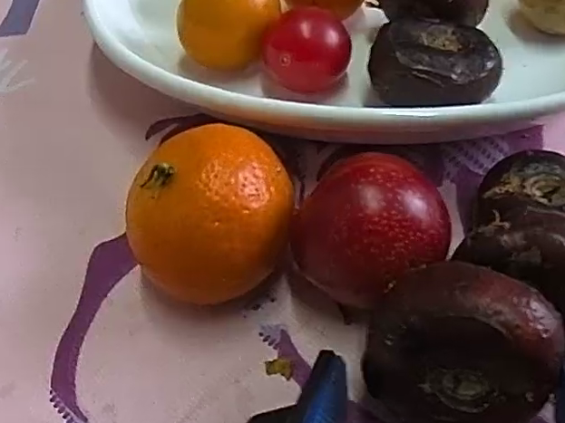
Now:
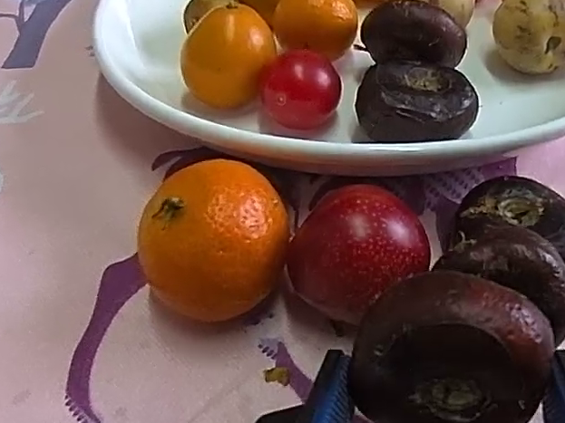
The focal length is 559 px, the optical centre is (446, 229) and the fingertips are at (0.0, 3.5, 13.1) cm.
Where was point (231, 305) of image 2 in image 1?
[228, 286]
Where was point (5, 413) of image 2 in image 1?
out of view
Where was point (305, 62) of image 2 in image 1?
[312, 20]
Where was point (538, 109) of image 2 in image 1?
out of view
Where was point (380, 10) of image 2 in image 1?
out of view
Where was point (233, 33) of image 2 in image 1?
out of view
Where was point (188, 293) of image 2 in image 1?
[180, 272]
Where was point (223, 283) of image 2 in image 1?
[218, 261]
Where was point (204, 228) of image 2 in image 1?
[197, 197]
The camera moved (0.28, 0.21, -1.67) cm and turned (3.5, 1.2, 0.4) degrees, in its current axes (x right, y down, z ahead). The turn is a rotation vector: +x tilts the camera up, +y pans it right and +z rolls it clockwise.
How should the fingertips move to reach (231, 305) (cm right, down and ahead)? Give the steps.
Same point in image 1: (228, 286)
Lens distortion: large, but it mostly cancels out here
Without the rotation = (228, 286) rotated by (-3.5, -1.2, -0.4) degrees = (213, 323)
Disparity in x = 213 - 231 = -18 px
Pixels from centre = 213 - 446 = -233 px
Depth = (focal length · move right - pixels from centre · move ahead) / disparity = (559 · 0.28 - (-233) · (-1.67)) / (-18) = (156.52 - 389.11) / (-18) = -232.59 / (-18) = 12.9 cm
Right of the camera ≈ -5.3 cm
Down from the camera ≈ 1.9 cm
Offset = (right, down, depth) - fingertips = (-5.3, 1.9, 12.9) - (0.0, 3.5, 13.1) = (-5.3, -1.6, -0.2) cm
Between the fingers? no
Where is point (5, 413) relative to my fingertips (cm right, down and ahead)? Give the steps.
Same point in image 1: out of view, so can't triangulate
Estimated depth ≈ 11.8 cm
Right of the camera ≈ -12.8 cm
Down from the camera ≈ 5.4 cm
Offset = (right, down, depth) - fingertips = (-12.8, 5.4, 11.8) - (0.0, 3.5, 13.1) = (-12.8, 1.9, -1.3) cm
Between the fingers? no
